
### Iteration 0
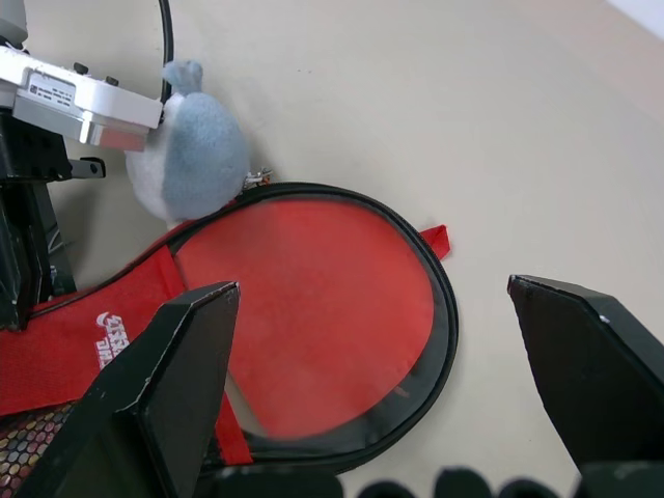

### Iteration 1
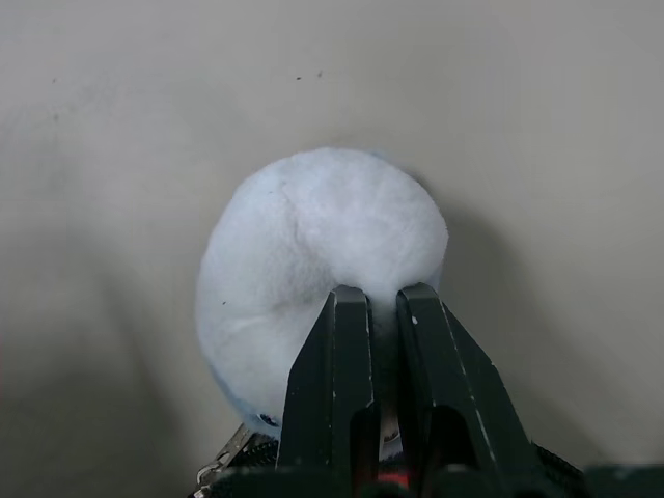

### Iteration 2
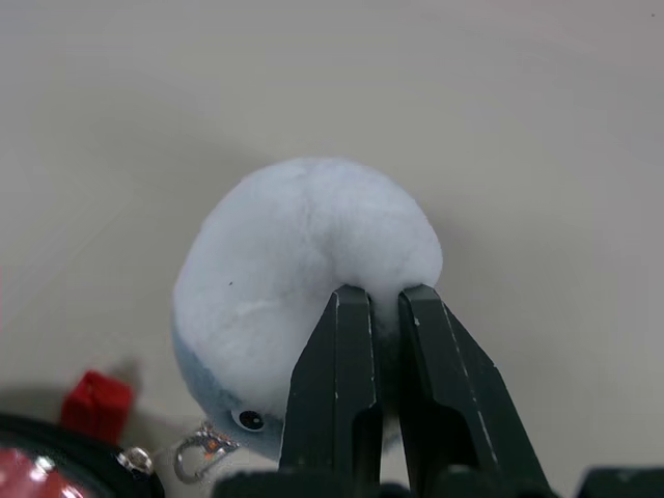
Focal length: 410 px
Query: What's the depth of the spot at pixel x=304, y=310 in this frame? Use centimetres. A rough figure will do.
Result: That's 10 centimeters.
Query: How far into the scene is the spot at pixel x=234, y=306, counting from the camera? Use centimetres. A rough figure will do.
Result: Roughly 10 centimeters.
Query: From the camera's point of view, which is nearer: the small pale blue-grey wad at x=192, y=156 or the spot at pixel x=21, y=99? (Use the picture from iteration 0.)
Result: The spot at pixel x=21, y=99, I think.
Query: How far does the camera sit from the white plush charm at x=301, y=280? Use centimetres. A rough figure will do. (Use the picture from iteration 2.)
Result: The white plush charm at x=301, y=280 sits about 10 centimeters away.
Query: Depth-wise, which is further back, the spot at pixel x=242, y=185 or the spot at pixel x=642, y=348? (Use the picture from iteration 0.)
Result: My answer is the spot at pixel x=242, y=185.
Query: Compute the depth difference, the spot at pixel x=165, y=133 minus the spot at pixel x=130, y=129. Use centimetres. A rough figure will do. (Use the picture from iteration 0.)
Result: 3 centimeters.
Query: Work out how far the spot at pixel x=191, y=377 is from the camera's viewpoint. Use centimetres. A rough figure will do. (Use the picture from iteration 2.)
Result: About 10 centimeters.
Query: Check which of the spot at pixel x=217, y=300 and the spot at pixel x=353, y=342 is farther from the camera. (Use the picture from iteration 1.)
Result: The spot at pixel x=217, y=300 is the farther one.
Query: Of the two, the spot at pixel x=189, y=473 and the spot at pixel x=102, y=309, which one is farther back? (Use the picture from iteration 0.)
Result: It would be the spot at pixel x=102, y=309.
